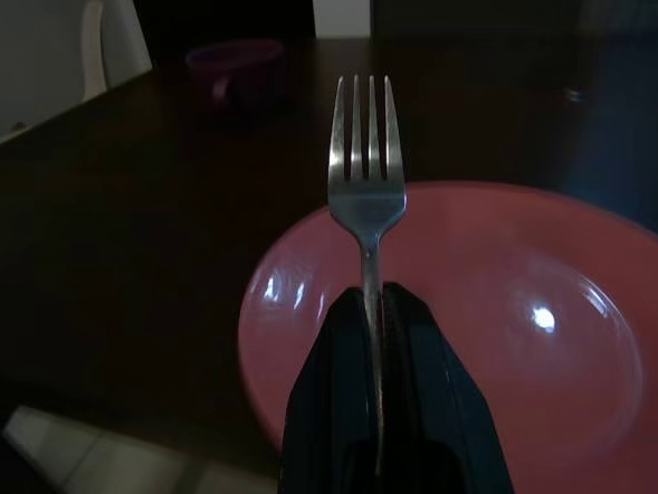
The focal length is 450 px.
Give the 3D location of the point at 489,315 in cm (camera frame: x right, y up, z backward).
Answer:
(7.8, -3.3, -22.2)

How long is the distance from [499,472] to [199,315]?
20.0cm

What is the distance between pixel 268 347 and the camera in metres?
0.199

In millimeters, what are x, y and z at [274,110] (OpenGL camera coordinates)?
(-60, 149, -491)

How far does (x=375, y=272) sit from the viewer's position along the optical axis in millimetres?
112

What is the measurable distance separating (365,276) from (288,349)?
0.331 ft

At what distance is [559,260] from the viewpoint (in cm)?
23.5

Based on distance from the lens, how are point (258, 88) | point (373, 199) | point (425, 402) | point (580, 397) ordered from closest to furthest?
point (425, 402)
point (373, 199)
point (580, 397)
point (258, 88)

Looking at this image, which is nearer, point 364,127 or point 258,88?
point 364,127

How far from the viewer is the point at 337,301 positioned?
9.7cm

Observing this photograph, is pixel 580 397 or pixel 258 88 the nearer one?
pixel 580 397

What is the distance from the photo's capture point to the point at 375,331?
95mm

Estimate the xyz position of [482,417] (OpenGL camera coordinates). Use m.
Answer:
(0.024, -0.026, -0.071)

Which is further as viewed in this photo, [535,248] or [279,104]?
[279,104]

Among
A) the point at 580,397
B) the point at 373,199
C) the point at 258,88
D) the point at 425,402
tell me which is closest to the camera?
the point at 425,402

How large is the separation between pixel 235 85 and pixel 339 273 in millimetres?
260

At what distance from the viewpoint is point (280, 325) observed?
210mm

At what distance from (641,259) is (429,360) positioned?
0.618 ft

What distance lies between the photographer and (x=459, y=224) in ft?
0.853

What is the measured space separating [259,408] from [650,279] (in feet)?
0.593

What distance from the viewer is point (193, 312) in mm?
244

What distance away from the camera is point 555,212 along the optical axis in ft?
0.807

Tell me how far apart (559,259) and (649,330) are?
5.3 centimetres
